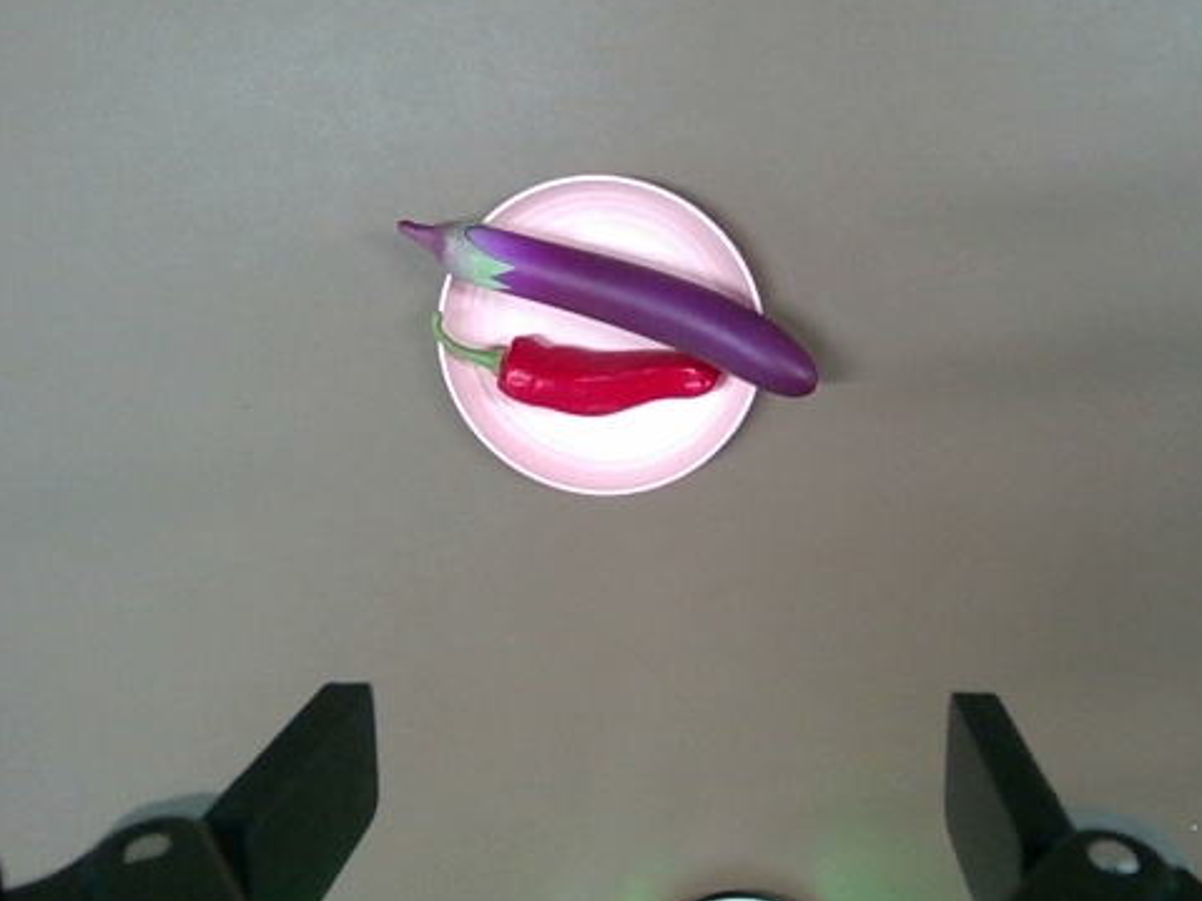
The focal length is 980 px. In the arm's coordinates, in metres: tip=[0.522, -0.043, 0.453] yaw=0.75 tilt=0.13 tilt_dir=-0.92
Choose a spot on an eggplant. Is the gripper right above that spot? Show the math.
Eggplant: at (628, 292)
Going straight down, the gripper lands at: (713, 341)
Offset right in the picture ~ -0.047 m
Offset up in the picture ~ 0.029 m
Picture right, in the arm's axes = (cos(yaw), sin(yaw)) = (cos(0.75), sin(0.75)) = (0.732, 0.682)
Picture up, in the arm's axes = (-sin(yaw), cos(yaw)) = (-0.682, 0.732)
Move = offset right * picture right + offset up * picture up = -0.047 * (0.732, 0.682) + 0.029 * (-0.682, 0.732) = (-0.054, -0.011) m
Goal = tip + move = (0.522, -0.043) + (-0.054, -0.011) = (0.468, -0.054) m
Distance to move = sqrt((-0.054)**2 + (-0.011)**2) = 0.055 m
Lined up (within 0.02 m)? 0.055 >= 0.02, so no
